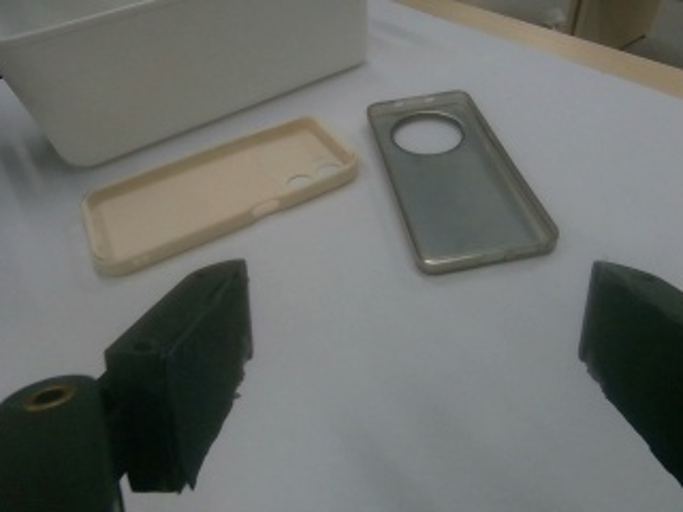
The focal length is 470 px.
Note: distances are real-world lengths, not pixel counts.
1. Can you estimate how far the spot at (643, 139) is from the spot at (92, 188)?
Close to 14.9 in.
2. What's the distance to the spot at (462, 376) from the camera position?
Looks like 7.8 in.
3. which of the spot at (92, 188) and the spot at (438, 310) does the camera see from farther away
The spot at (92, 188) is deeper.
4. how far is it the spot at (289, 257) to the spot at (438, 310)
Around 3.5 in.
